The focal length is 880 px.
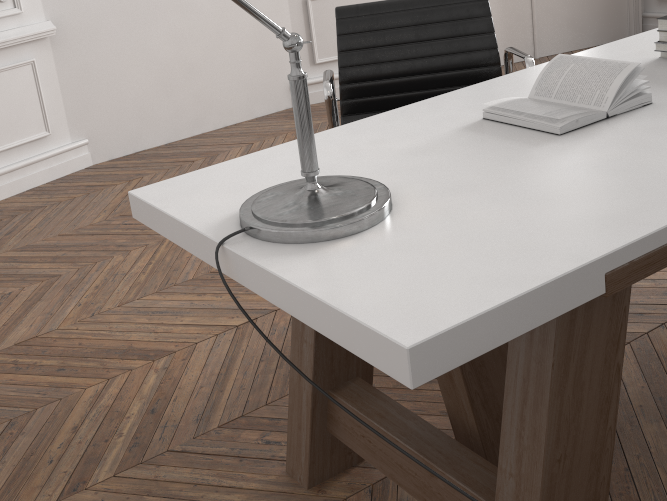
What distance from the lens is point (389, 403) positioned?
1966 mm

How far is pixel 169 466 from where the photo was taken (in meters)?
2.21

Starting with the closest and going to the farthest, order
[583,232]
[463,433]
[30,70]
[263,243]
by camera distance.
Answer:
1. [583,232]
2. [263,243]
3. [463,433]
4. [30,70]

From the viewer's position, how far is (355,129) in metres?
2.03

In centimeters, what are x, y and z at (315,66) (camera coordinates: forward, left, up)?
(536, 11, 113)

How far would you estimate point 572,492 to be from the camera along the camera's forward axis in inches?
60.2

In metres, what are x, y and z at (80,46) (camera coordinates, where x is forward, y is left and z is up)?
(4.51, 1.34, 1.07)

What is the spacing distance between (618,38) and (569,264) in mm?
5137

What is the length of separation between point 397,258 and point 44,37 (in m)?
3.59

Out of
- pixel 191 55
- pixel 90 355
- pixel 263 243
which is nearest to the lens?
pixel 263 243

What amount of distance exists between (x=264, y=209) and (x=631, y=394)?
3.98ft

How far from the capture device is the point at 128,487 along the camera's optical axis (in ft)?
7.06

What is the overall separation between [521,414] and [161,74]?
3.77 metres

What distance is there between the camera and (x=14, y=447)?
2.35 metres

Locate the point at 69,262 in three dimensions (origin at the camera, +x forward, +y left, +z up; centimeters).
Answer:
(349, 105, -5)

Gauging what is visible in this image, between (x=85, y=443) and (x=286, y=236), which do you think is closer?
(x=286, y=236)

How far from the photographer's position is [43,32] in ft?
14.1

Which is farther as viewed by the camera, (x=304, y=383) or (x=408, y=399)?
(x=408, y=399)

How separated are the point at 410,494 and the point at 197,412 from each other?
2.54 feet

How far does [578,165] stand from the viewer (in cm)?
163

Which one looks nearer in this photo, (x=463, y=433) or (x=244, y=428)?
(x=463, y=433)

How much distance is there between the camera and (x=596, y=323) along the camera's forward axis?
1.46 metres

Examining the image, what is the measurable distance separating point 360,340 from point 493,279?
21cm
